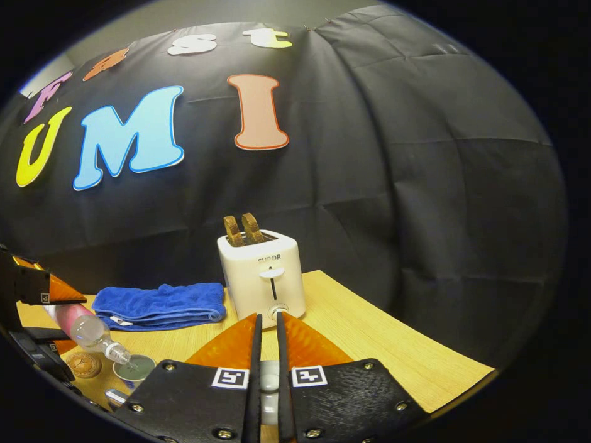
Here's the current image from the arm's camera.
Question: Quick one: depth of the wooden table at (366, 336) in cm? No need to be exact. Return JSON.
Answer: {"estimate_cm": 23}

Question: Report the depth value at the white toaster at (261, 279). Answer in cm. No need to be exact. Return JSON.
Answer: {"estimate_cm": 26}

Question: How far is the folded blue towel at (159, 305) from the white toaster at (261, 279) in cm? No need to be exact. Return JSON.
Answer: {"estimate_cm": 23}

Question: Give the 3D distance separating the wooden table at (366, 336) and pixel (416, 264). Answer in cm. No need to be exact. Return JSON.
Answer: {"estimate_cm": 26}

Question: the depth at pixel (128, 146) in cm? No need to be exact. Return JSON.
Answer: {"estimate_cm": 32}

Question: What's the camera's distance to the folded blue towel at (159, 305) in cm? No need to be exact. Return JSON.
Answer: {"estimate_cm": 29}

Question: Estimate the true distance between pixel (378, 315) and pixel (297, 305). Answer in cm. No need to be exact. Return JSON.
Answer: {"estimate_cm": 14}

